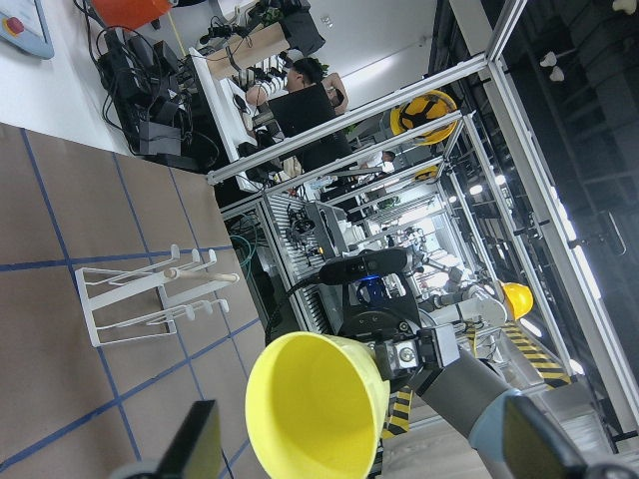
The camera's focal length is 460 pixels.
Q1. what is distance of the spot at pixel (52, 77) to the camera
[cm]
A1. 100.4 cm

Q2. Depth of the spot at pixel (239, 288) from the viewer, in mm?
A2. 1375 mm

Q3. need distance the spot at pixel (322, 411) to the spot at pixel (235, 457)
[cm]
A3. 86.8 cm

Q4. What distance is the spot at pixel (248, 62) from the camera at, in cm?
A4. 204.4 cm

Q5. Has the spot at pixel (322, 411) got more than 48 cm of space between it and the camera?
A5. no

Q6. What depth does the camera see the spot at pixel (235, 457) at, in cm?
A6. 101.3 cm

